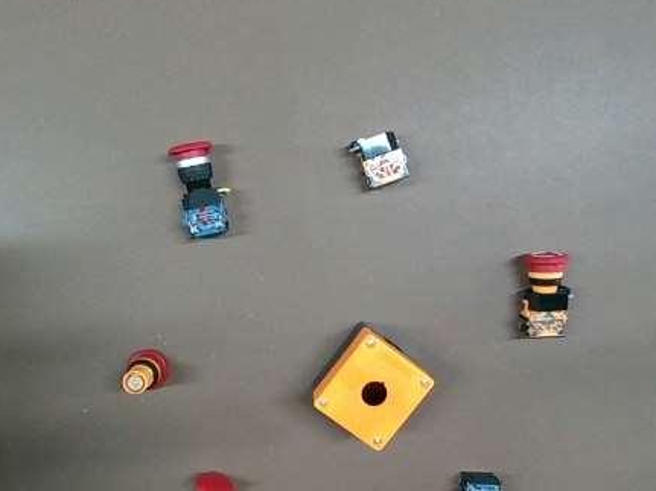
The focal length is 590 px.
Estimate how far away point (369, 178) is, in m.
0.492
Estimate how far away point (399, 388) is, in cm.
48.7
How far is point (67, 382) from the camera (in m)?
0.542
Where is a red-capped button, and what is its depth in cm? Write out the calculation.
Position in the image: (215, 487)
Edges: (195, 486), (235, 486)
Span in the image = 235 - 195 = 40 px
Real span ~ 3.7 cm
Depth = focal length * real span / span in the image = 590 * 3.7 / 40 = 54.6 cm
